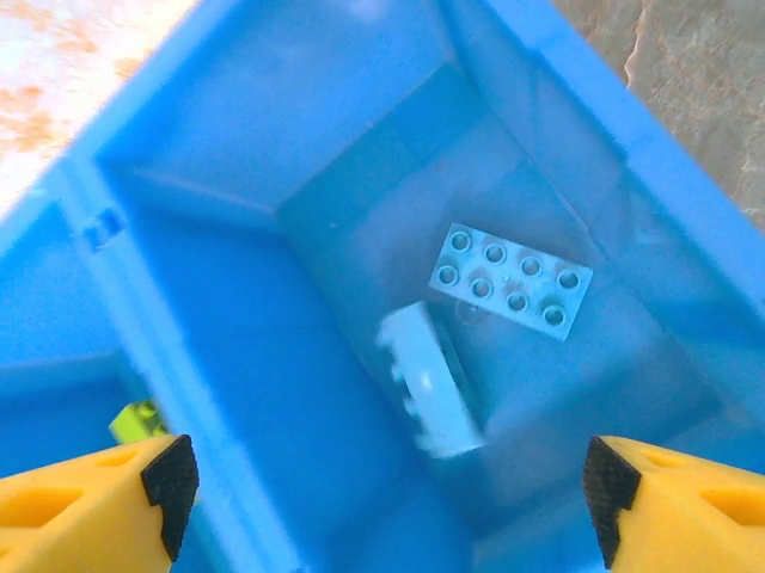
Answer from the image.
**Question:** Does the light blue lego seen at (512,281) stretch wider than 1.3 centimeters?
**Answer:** yes

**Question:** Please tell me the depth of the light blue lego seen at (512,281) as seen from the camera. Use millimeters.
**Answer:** 203 millimeters

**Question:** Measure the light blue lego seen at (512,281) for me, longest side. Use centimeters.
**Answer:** 6.4 centimeters

